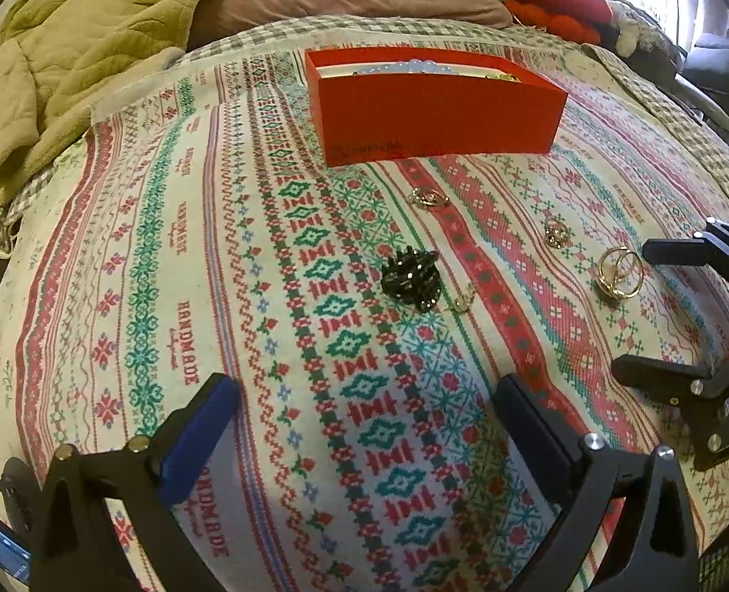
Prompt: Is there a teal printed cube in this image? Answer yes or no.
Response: no

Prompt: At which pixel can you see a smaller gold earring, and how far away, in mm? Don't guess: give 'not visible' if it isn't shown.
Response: (556, 233), 148 mm

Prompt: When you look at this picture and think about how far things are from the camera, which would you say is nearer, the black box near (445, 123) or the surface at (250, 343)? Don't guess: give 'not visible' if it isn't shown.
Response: not visible

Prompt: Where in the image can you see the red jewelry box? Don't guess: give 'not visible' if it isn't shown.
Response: (437, 112)

